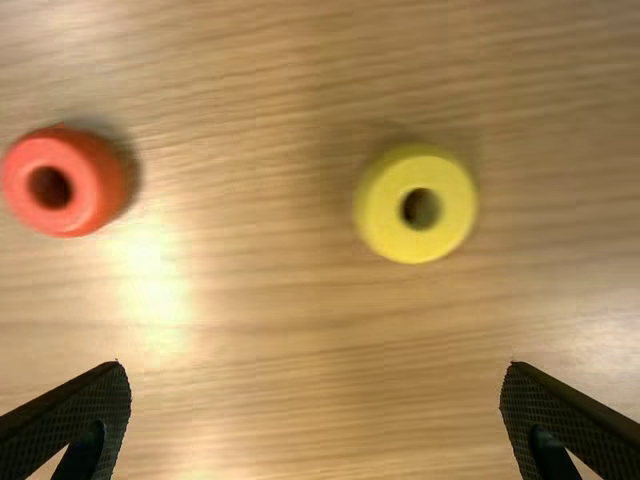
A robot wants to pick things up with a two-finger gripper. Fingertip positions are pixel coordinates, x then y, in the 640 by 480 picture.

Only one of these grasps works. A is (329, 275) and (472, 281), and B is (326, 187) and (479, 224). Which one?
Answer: B

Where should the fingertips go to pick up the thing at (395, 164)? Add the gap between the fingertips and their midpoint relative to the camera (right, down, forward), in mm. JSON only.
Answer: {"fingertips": [[355, 260], [463, 134]], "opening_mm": 69, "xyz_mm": [40, -18, 165]}

